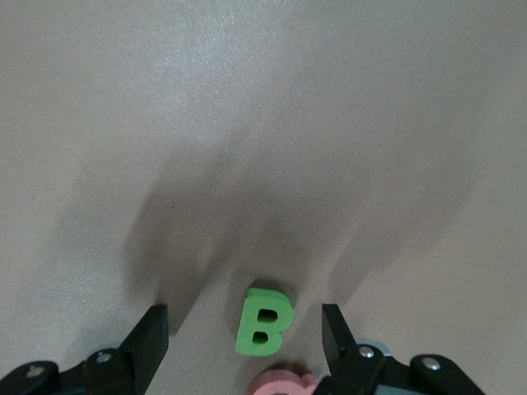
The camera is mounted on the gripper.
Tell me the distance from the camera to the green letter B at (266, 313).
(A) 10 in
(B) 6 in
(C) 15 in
(B)
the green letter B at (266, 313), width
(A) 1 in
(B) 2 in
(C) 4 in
(A)
